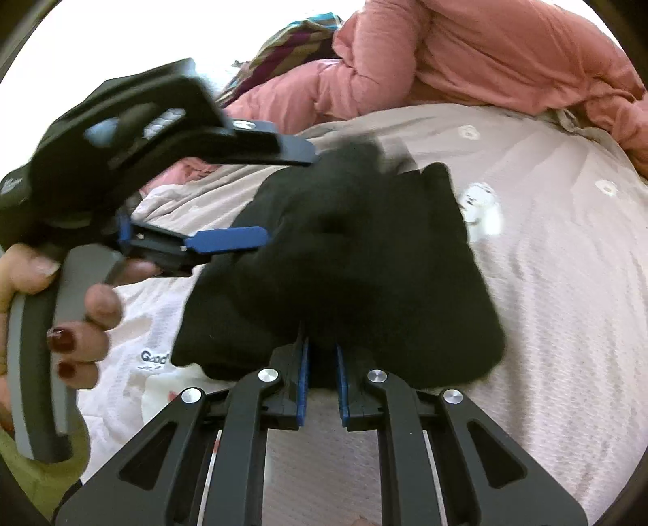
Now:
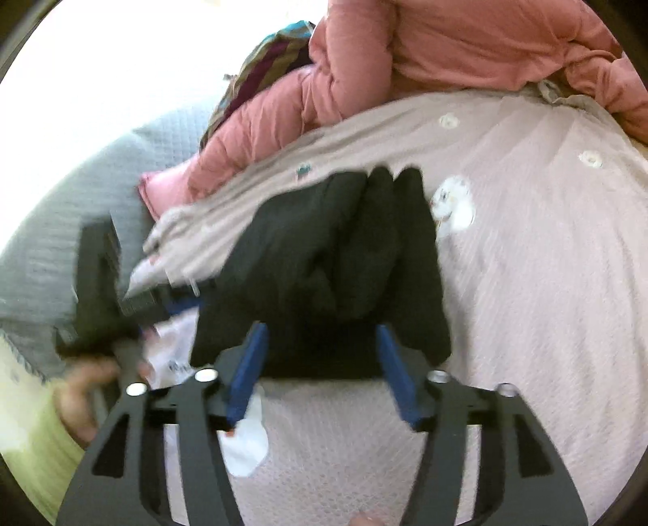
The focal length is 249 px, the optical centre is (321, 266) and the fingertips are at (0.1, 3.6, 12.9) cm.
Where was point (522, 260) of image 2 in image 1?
[555, 271]
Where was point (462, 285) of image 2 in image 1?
[500, 290]
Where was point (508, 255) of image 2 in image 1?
[542, 266]
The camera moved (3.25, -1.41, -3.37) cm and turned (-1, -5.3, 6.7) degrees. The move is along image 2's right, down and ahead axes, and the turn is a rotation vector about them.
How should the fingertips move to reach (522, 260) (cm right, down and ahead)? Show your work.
Same point in image 1: (555, 271)
Lens distortion: too large to triangulate
Estimated depth ~ 13.6 cm
Right of the camera ~ 14.4 cm
Down from the camera ~ -0.4 cm
Offset = (right, down, depth) - fingertips = (14.4, -0.4, 13.6) - (0.1, 3.6, 12.9) = (14.3, -4.0, 0.7) cm
Between the fingers? no
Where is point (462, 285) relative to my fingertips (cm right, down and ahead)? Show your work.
Same point in image 1: (500, 290)
Lens distortion: too large to triangulate
Estimated depth ~ 15.8 cm
Right of the camera ~ 10.1 cm
Down from the camera ~ 1.4 cm
Offset = (right, down, depth) - fingertips = (10.1, 1.4, 15.8) - (0.1, 3.6, 12.9) = (10.0, -2.2, 2.9) cm
Between the fingers? no
